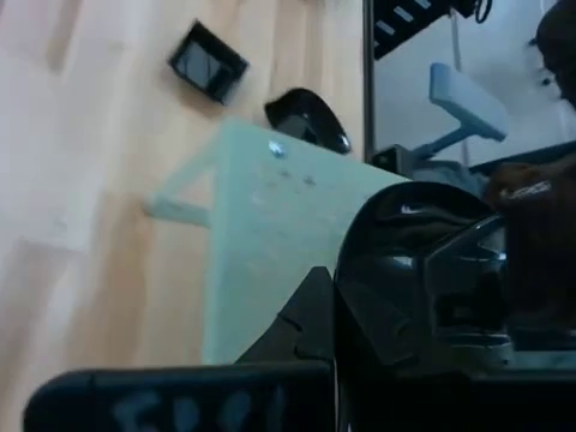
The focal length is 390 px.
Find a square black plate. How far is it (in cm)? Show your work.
Location: (205, 61)
Opposite edges: (181, 43), (236, 83)
Size in the image = √((236 − 181)² + (83 − 43)²) = 68 px
Real size ≈ 5.8 cm
Distance from the camera = focal length × real size / size in the image = 390 × 5.8 / 68 = 33.3 cm
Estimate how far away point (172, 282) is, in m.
0.303
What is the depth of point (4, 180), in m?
0.252
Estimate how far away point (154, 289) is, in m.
0.294
